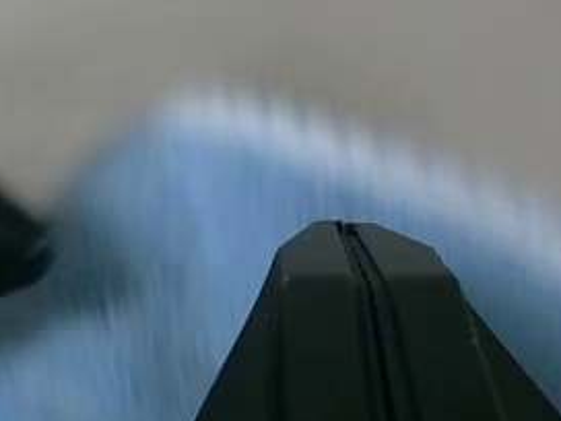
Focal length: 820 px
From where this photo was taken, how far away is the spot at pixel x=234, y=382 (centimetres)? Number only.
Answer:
6.9
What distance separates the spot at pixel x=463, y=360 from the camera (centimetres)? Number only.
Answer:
6.8
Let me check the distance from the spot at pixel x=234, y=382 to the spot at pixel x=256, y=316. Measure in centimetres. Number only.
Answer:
0.8
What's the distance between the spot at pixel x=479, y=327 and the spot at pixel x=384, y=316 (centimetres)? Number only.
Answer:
0.8
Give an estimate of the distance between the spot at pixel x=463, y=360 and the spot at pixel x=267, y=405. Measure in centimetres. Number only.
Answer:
1.7
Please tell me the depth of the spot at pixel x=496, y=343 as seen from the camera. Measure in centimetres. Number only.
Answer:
7.2
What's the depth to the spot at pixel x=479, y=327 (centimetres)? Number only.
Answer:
7.2
